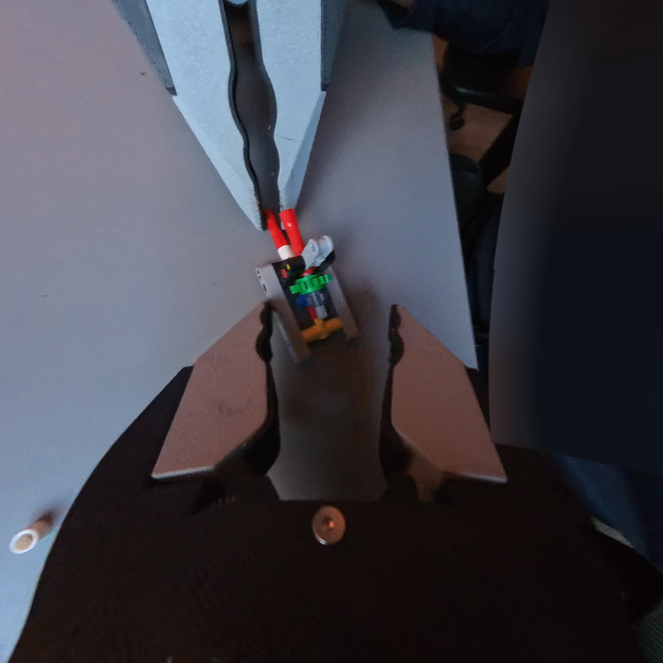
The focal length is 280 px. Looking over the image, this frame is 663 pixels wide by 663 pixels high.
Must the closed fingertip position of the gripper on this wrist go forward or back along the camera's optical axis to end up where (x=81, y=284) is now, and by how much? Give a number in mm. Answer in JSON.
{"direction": "back", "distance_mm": 23}

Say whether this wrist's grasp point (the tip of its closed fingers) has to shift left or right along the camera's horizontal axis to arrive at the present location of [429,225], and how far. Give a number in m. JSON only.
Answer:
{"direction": "right", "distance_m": 0.070}

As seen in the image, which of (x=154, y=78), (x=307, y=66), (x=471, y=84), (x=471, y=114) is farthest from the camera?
(x=471, y=114)

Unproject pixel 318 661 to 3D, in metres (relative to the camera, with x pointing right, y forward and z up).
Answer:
(-0.002, 0.037, -0.044)

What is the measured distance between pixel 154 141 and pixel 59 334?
4.38 inches

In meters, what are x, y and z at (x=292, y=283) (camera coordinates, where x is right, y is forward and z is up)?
(-0.020, 0.141, 0.024)

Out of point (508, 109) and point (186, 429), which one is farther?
point (508, 109)

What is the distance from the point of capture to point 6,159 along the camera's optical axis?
13.0 cm

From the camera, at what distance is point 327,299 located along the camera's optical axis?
149 millimetres

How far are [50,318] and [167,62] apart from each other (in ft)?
0.38

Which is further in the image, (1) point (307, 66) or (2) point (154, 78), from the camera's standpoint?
(2) point (154, 78)

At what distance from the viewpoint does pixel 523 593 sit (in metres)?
0.04

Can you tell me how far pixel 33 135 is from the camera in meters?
0.14

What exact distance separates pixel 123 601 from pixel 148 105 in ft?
0.70

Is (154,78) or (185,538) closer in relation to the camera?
(185,538)

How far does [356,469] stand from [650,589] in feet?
0.92

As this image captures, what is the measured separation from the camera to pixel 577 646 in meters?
0.04

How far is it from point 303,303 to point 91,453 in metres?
0.11

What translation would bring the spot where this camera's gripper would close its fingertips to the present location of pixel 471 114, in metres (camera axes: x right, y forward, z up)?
(0.652, 1.143, 0.995)

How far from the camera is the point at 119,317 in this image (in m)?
0.13

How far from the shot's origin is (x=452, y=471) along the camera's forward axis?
0.06 m

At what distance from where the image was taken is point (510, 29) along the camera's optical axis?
0.24 metres

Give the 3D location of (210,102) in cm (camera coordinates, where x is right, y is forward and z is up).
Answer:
(-5.0, 11.5, 9.5)

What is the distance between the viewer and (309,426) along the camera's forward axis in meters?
0.15

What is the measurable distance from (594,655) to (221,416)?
0.08 meters

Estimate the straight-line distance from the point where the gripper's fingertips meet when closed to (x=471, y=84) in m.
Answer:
0.31

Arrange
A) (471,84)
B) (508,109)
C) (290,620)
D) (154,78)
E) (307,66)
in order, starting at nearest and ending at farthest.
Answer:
(290,620) < (307,66) < (154,78) < (471,84) < (508,109)
